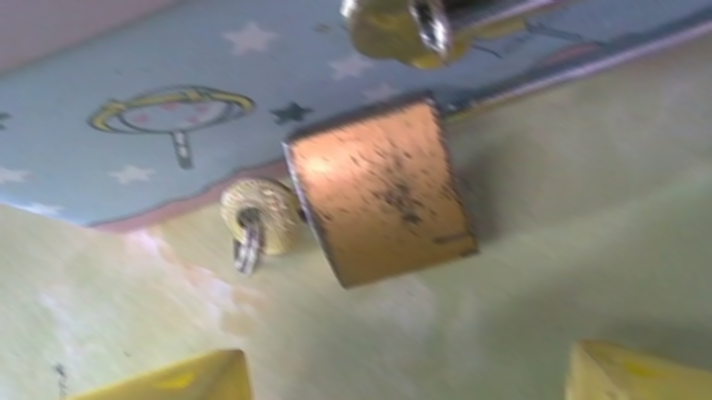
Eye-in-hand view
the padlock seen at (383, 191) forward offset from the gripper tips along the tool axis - 13 mm
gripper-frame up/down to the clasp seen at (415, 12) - up: 58 mm
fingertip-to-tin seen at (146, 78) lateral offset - left: 34 mm
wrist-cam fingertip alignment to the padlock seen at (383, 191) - left: 4 mm, then up: 27 mm
